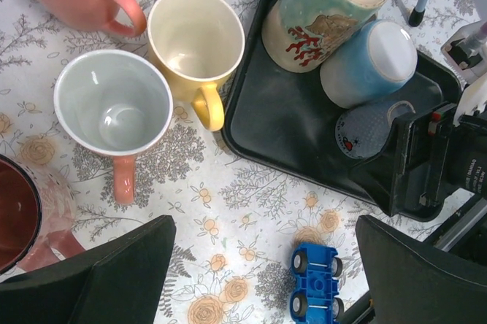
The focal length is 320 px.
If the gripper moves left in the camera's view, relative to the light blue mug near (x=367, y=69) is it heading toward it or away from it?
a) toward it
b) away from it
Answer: b)
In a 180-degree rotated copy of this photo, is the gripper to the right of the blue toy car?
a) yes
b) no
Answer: a)
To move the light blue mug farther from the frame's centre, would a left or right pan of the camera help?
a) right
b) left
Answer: b)
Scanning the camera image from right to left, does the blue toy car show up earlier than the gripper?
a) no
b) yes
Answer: b)
